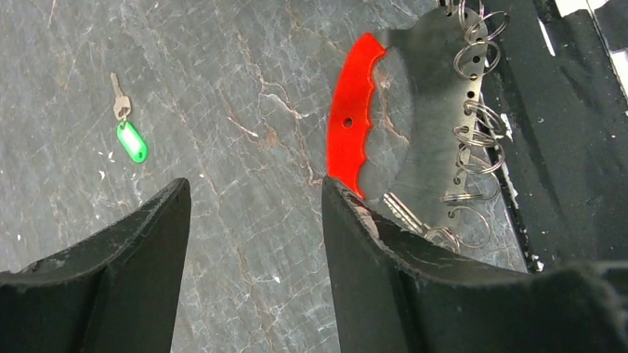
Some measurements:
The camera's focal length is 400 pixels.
distance from fingertips to the green key: 27.7 centimetres.
